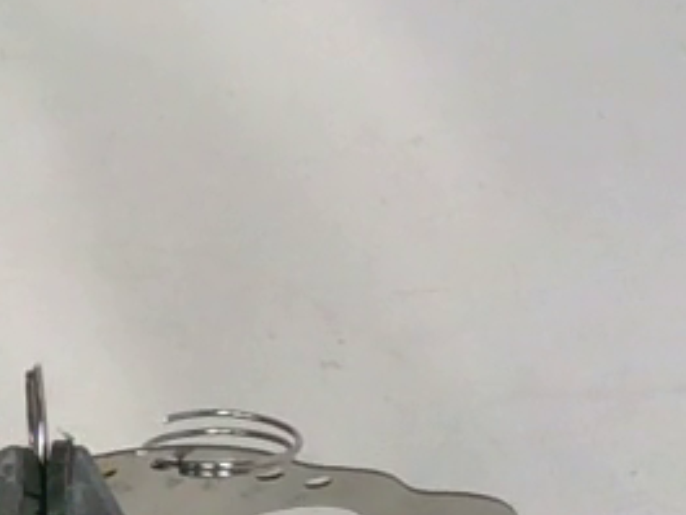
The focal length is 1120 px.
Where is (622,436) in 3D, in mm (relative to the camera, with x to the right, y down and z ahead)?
(96, 65, 436)

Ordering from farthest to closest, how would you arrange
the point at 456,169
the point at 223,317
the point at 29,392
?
the point at 456,169, the point at 223,317, the point at 29,392

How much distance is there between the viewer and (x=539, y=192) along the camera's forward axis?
501 millimetres

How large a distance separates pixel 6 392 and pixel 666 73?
0.327 meters

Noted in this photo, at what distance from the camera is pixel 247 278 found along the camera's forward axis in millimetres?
453

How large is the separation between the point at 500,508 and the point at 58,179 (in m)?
0.219

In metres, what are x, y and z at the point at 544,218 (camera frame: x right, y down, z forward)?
(0.078, -0.015, 0.493)

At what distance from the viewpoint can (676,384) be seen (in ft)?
1.485

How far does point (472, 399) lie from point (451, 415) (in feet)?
0.035

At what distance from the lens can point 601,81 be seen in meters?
0.543

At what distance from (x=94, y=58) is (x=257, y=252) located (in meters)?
0.129

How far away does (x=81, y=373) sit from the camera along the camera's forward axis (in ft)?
1.361

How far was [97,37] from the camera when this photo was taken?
0.518 m

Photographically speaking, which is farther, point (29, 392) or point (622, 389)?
point (622, 389)

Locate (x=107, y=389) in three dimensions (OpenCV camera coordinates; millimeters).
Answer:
(-88, 49, 413)

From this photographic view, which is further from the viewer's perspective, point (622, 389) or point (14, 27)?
point (14, 27)

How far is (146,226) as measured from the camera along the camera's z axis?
0.460 metres

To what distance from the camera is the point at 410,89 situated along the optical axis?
1.725 feet

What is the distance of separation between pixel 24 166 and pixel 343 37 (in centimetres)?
16.2

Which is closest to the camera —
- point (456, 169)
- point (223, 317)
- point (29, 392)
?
point (29, 392)

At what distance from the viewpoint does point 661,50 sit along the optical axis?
55.9cm

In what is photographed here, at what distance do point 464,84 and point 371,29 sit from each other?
51 millimetres
